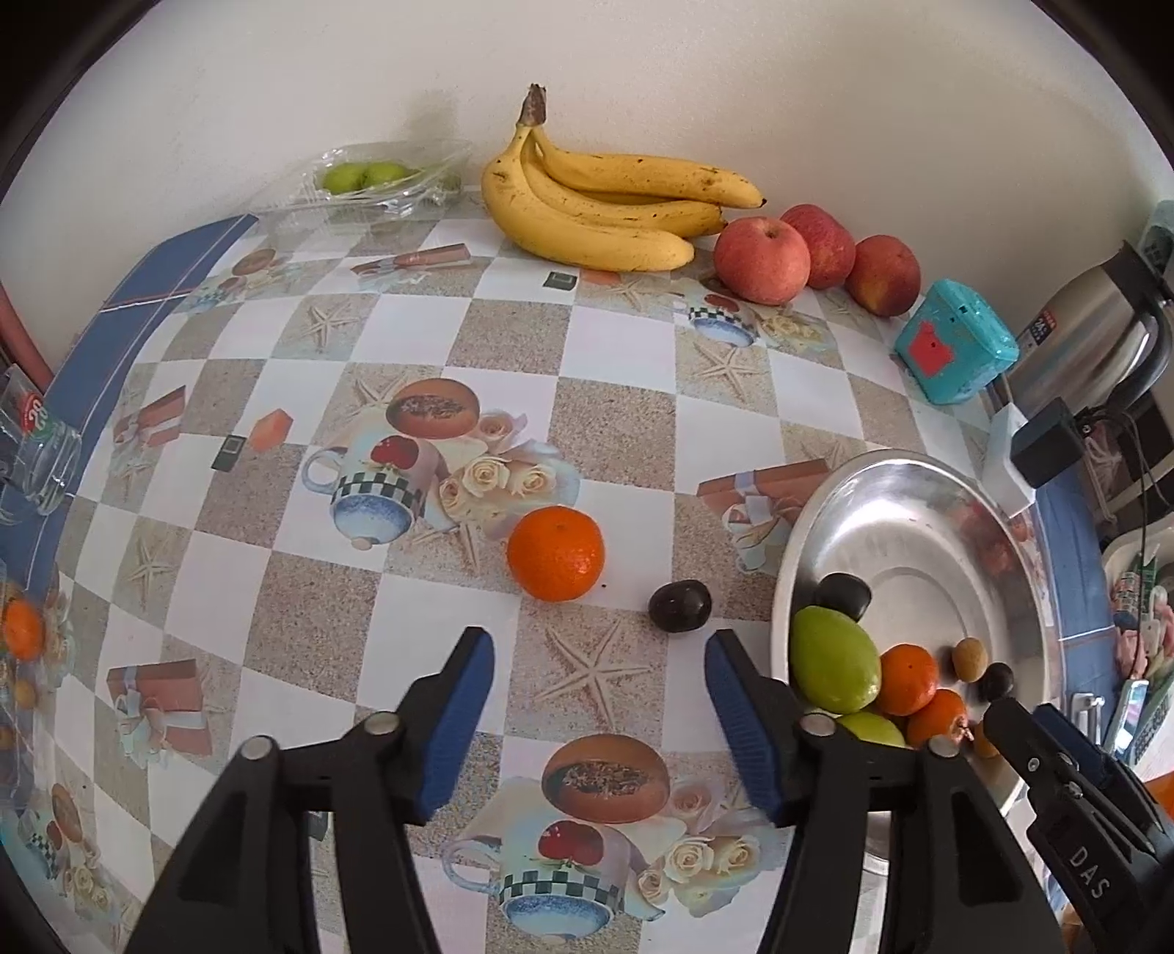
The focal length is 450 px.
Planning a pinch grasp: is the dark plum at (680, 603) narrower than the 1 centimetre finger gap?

No

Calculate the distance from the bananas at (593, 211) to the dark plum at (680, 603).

28.9 centimetres

